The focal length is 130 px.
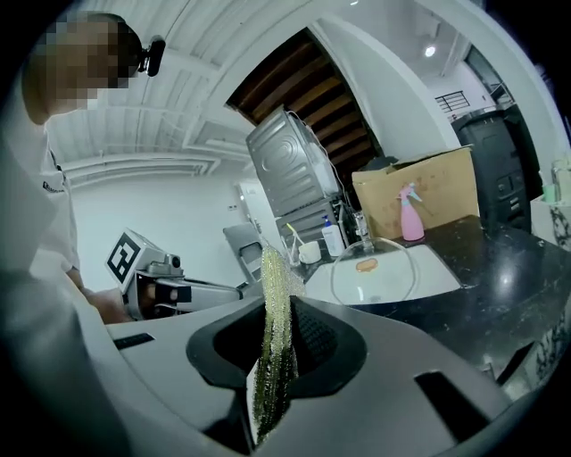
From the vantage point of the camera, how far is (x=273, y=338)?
0.08 meters

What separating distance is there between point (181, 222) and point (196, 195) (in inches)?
22.46

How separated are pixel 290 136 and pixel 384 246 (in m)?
0.96

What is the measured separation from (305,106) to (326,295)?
81.06 inches

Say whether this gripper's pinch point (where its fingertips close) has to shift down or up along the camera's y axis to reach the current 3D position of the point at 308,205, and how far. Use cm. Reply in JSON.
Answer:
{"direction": "up", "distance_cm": 21.6}

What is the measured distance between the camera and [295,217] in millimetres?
1054

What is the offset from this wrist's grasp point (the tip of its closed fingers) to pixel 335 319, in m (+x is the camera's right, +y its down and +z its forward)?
(0.036, -0.002, -0.043)

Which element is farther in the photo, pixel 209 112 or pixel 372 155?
pixel 372 155

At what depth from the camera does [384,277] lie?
37.1 centimetres

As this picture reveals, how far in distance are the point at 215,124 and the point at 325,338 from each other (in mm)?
2266

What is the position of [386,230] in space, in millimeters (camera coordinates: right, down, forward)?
(456, 14, 515)

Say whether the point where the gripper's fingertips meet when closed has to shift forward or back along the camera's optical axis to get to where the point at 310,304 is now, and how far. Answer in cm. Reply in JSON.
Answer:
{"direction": "back", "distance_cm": 2.1}

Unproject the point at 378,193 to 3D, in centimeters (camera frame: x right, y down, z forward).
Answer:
(39.4, -14.4, 48.6)

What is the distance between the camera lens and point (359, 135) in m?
1.68

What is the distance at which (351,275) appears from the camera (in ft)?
1.54

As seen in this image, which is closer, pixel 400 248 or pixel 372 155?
pixel 400 248

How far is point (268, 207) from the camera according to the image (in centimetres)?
339.6

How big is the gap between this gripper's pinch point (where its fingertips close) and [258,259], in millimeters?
2375

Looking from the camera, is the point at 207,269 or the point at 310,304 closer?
the point at 310,304

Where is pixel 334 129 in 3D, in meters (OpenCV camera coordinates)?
(0.741, -1.459, 1.681)

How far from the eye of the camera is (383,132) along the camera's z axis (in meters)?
1.34

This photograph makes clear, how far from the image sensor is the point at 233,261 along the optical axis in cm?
217.2

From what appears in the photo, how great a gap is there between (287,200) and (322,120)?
147.1cm

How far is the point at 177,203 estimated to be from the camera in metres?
1.74

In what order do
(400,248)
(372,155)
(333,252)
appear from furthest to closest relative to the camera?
1. (372,155)
2. (333,252)
3. (400,248)

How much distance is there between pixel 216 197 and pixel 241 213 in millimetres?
594

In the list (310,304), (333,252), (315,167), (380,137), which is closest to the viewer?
(310,304)
